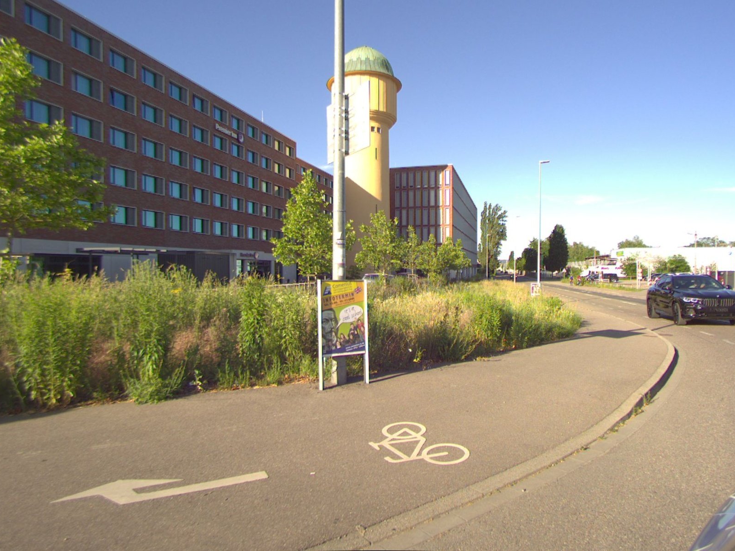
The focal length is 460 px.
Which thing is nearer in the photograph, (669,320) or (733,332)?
(733,332)

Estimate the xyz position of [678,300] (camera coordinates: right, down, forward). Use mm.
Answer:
(10870, 859, 15716)

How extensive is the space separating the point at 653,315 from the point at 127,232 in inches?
1480

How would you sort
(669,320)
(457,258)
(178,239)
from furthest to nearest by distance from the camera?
(457,258) > (178,239) > (669,320)

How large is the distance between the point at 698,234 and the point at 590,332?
270 ft

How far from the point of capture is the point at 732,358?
27.3 feet

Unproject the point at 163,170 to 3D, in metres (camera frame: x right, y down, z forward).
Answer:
(-18.64, -9.26, 42.00)

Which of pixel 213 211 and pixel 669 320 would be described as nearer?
pixel 669 320

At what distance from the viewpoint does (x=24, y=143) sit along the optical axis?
1029 centimetres

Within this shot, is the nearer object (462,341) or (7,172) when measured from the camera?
(462,341)

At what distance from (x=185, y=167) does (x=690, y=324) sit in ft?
141

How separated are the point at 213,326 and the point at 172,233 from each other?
39.7m

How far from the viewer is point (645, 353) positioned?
26.6 feet

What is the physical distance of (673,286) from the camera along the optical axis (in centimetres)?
1636

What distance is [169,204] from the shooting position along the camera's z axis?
4270 cm

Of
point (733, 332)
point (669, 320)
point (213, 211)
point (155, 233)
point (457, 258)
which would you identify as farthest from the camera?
point (457, 258)

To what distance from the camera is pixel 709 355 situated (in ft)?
28.7

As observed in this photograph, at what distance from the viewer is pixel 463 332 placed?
26.3 ft

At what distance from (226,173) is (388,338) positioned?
48.3 m

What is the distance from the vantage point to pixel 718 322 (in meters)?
15.0

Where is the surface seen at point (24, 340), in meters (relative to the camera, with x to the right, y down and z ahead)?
(-3.32, 0.61, 4.51)

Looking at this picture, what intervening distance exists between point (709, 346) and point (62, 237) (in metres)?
37.3

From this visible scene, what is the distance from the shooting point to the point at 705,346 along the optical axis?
9.79 metres
